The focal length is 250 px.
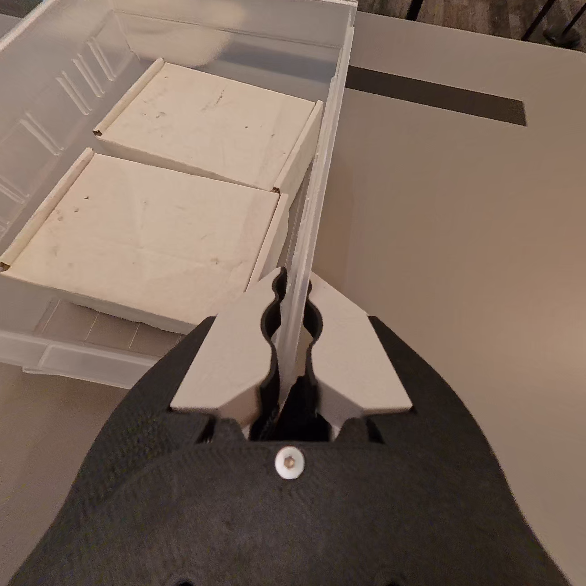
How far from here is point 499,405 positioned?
18.4 cm

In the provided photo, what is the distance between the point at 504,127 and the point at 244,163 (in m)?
0.33

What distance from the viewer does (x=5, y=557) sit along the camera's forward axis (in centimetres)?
14.4

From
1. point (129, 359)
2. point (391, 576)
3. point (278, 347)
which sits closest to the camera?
point (391, 576)

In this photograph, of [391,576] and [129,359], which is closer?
[391,576]

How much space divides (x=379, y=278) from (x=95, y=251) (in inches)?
8.16

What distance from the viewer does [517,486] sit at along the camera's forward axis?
0.547ft

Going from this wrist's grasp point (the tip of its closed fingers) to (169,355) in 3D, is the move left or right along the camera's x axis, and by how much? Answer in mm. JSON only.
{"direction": "left", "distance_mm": 39}

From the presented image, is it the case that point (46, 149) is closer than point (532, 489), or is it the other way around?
point (532, 489)

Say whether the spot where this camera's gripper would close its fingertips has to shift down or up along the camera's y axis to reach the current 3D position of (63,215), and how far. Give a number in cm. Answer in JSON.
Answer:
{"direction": "up", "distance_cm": 3.3}

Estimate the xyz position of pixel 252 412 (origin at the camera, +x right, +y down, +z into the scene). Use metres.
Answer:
(-0.012, 0.034, 0.070)

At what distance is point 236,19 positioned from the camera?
230 millimetres

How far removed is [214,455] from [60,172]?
0.27 meters

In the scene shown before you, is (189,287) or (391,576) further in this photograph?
(189,287)

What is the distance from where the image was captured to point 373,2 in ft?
6.17

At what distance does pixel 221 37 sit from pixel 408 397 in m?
0.36

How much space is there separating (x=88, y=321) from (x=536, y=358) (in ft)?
1.16

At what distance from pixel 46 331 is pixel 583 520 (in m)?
0.40

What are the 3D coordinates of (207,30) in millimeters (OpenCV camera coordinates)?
(-85, -262, 245)

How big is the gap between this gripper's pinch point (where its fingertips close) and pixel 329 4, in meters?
0.23

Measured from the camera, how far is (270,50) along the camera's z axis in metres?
0.25

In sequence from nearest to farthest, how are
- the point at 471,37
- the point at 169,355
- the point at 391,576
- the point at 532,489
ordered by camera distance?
the point at 391,576, the point at 169,355, the point at 532,489, the point at 471,37

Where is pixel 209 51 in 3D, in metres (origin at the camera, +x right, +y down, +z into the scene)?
(-0.090, -0.260, 0.264)

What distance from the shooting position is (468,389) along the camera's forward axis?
0.19 metres

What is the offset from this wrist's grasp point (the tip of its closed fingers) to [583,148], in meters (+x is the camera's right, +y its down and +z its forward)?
(0.339, -0.154, 0.135)

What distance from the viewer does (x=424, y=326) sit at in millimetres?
205

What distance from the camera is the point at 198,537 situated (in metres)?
0.04
